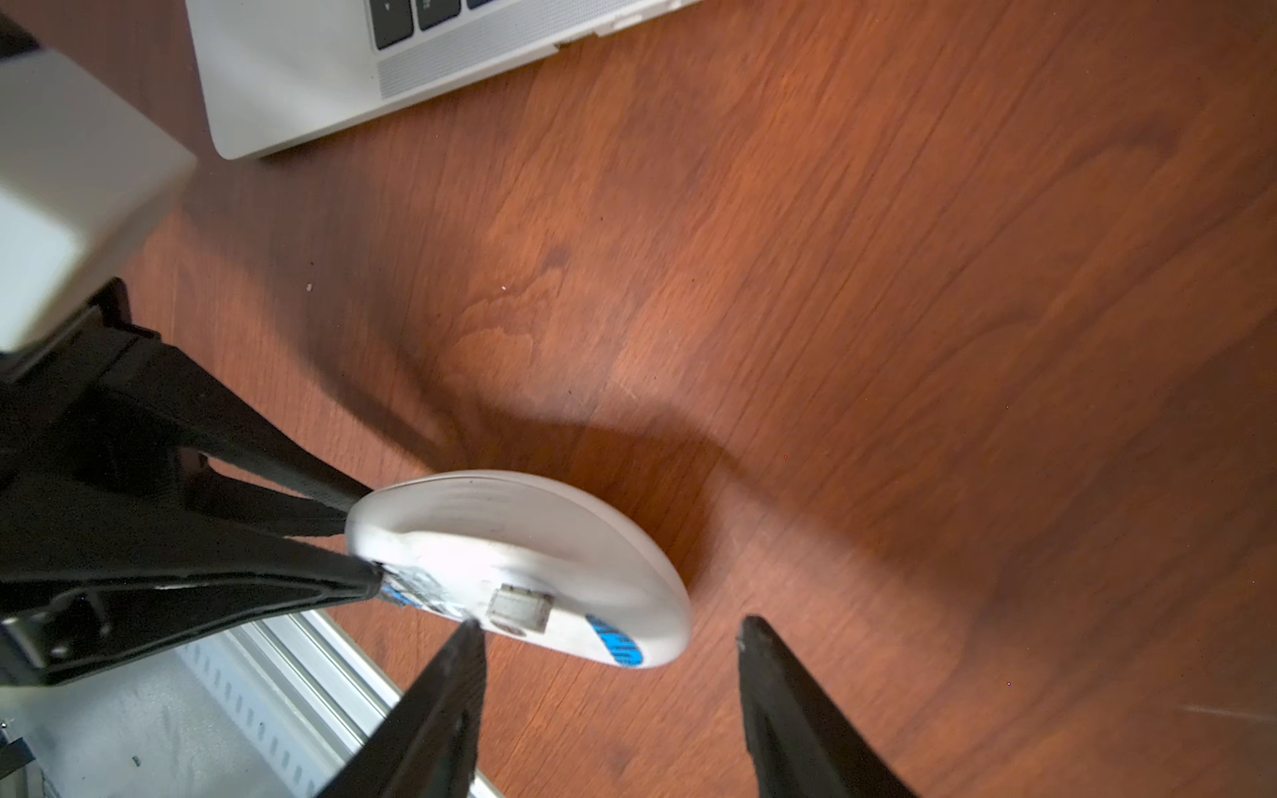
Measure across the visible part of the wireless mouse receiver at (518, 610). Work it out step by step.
Physical size ~ 1.6 cm
Opposite edges: (490, 601), (547, 620)
Size in the image = sqrt((547 - 490)**2 + (620 - 601)**2) = 60 px
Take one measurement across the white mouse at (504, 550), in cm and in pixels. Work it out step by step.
Physical size ~ 10.3 cm
Opposite edges: (356, 505), (690, 608)
Size in the image = sqrt((690 - 356)**2 + (608 - 505)**2) = 350 px
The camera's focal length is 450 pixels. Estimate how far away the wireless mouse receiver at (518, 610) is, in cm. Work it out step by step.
Depth = focal length * physical size / size in the image = 450 * 1.6 / 60 = 12.0 cm
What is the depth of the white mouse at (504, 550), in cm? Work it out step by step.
Depth = focal length * physical size / size in the image = 450 * 10.3 / 350 = 13.2 cm
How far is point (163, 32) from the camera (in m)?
0.20
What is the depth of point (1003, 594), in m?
0.11
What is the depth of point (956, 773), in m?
0.12
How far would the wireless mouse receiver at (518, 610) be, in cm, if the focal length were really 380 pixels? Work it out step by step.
Depth = focal length * physical size / size in the image = 380 * 1.6 / 60 = 10.1 cm
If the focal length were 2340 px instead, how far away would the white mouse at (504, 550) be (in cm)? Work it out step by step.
Depth = focal length * physical size / size in the image = 2340 * 10.3 / 350 = 68.9 cm
